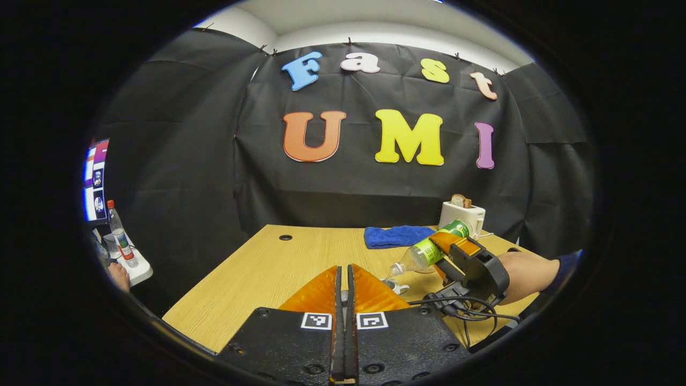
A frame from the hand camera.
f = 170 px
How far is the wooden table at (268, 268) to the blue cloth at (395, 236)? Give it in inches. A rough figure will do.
approx 18 inches
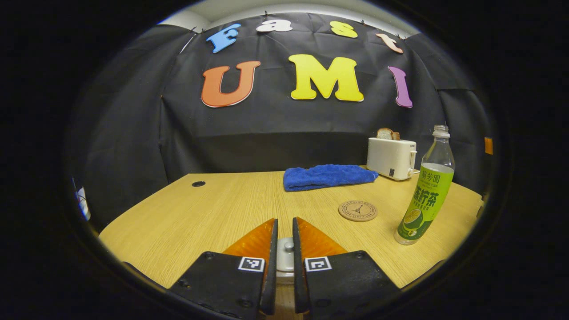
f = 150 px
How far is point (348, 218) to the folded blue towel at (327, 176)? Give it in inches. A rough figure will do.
approx 8 inches
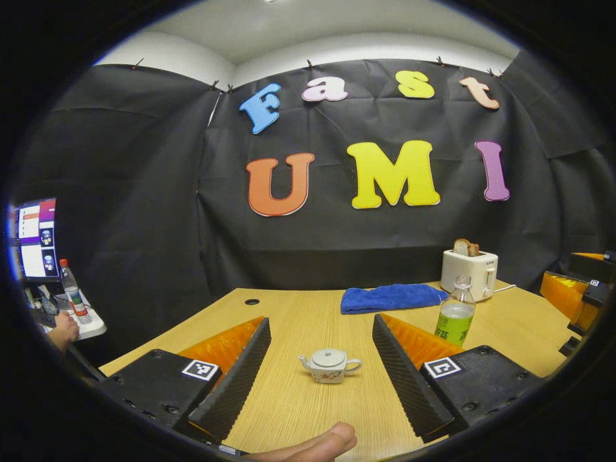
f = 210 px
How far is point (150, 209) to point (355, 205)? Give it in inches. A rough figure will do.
approx 32 inches
